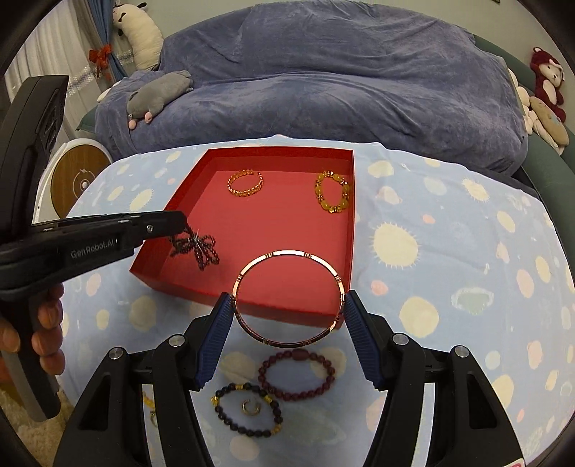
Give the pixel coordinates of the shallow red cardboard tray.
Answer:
(350,223)

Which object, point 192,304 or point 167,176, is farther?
point 167,176

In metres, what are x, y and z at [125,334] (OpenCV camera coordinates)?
(-0.212, 0.121, 0.215)

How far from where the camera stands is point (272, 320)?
21.6cm

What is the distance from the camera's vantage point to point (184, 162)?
0.42 m

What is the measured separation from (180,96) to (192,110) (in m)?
0.35

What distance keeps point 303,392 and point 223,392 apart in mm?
77

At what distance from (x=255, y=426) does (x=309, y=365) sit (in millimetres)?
83

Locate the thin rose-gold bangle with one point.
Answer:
(287, 296)

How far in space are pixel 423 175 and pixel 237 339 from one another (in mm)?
372

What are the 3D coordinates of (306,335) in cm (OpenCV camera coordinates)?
(1.8, 9.1, 20.4)

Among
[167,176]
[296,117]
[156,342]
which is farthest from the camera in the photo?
[296,117]

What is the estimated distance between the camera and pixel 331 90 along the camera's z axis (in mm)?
701

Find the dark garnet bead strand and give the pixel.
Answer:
(196, 247)

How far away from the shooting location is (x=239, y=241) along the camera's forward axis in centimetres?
28.1

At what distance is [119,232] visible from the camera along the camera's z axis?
98mm

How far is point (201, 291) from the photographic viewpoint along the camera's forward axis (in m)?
0.19

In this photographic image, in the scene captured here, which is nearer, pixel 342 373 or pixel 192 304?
pixel 342 373

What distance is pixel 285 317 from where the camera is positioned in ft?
0.64

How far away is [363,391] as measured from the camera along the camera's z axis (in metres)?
0.16
